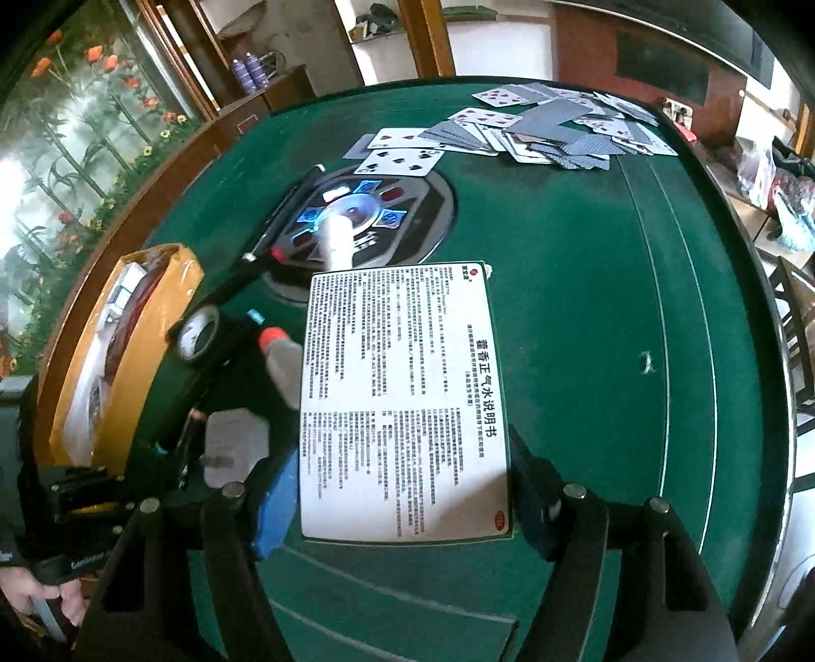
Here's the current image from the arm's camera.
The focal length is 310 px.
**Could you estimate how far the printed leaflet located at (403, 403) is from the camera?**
Approximately 0.101 meters.

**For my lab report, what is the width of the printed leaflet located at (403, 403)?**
0.068 meters or so.

